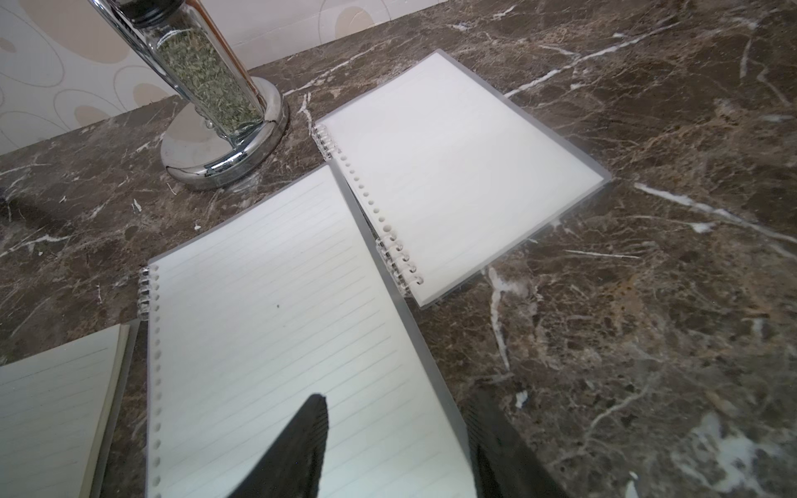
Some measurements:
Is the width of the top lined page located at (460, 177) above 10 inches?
No
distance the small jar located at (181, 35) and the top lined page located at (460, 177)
Around 9.2 inches.
